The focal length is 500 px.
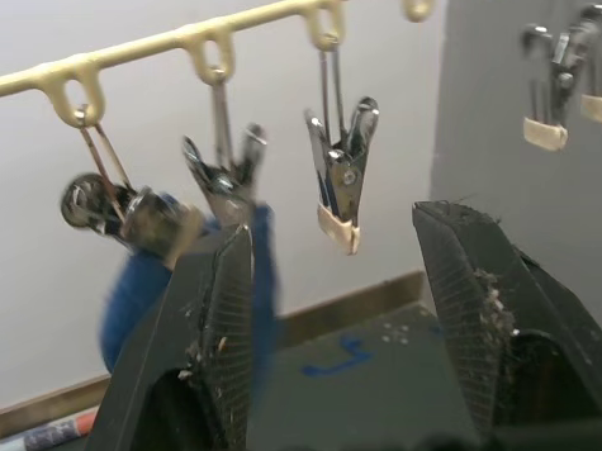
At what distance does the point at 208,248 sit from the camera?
0.088 metres

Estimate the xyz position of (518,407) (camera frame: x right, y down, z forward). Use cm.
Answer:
(3.0, 2.5, 7.0)

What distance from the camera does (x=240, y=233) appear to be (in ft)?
0.328

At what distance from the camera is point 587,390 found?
0.201 ft

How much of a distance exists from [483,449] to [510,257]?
1.23 inches

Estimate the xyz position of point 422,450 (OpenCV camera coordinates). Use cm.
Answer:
(1.4, 2.5, 5.7)

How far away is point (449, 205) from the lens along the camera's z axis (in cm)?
9.8

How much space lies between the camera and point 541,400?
0.068m

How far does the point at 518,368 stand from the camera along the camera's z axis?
6.8 cm

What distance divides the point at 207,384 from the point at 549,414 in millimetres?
45

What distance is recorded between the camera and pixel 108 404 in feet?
0.207

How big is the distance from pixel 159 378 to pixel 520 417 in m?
0.049

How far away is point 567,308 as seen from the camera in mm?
68

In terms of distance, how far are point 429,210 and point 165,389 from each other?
0.059 metres

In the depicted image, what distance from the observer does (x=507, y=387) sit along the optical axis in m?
0.069

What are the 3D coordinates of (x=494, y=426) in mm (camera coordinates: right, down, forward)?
(27, 28, 70)
